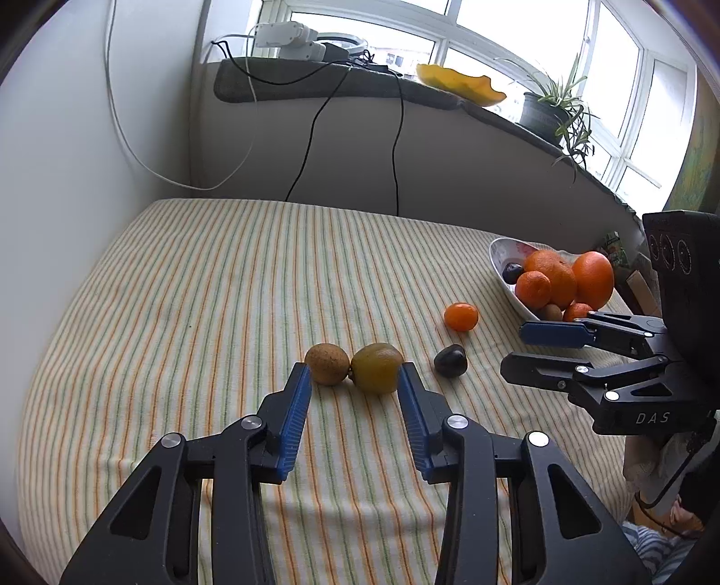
depth of the dark plum at (450, 360)
(a) 18 centimetres
(b) 25 centimetres
-> (a) 18 centimetres
Does the brown kiwi at (327, 363) lie beyond 7 centimetres of the camera?
(a) No
(b) Yes
-> (b) Yes
How much distance separates the camera from the yellow-green plum at (376, 368)?
(a) 15 centimetres
(b) 27 centimetres
(c) 46 centimetres
(d) 80 centimetres
-> (a) 15 centimetres
What's the depth to the small orange kumquat at (460, 316)?
(a) 96 centimetres
(b) 10 centimetres
(c) 45 centimetres
(d) 21 centimetres
-> (d) 21 centimetres
Which of the potted plant at (545, 113) and the spot at pixel (170, 317) is at the front, depth-wise?
(a) the spot at pixel (170, 317)
(b) the potted plant at (545, 113)
-> (a) the spot at pixel (170, 317)
Depth estimate for the spot at pixel (179, 428), please.
(a) 12 centimetres
(b) 6 centimetres
(c) 3 centimetres
(d) 1 centimetre
-> (a) 12 centimetres
Who's closer to the camera, the grey sill wall at (450, 149) or the spot at pixel (457, 402)?
(a) the grey sill wall at (450, 149)
(b) the spot at pixel (457, 402)
-> (b) the spot at pixel (457, 402)
